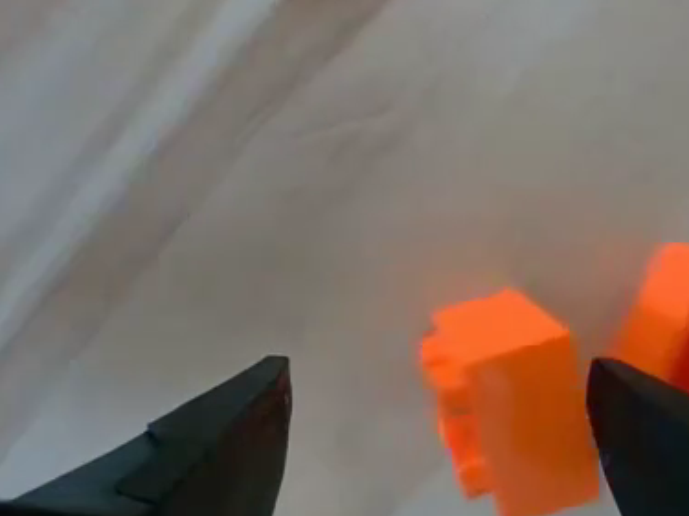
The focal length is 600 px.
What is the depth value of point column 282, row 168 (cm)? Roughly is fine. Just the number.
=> 12
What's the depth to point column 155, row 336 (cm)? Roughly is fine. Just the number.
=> 13
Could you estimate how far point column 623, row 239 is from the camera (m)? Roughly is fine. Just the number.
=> 0.12
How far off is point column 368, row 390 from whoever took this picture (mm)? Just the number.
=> 129
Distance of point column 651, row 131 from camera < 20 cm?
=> Yes
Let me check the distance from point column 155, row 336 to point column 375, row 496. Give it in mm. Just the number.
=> 60
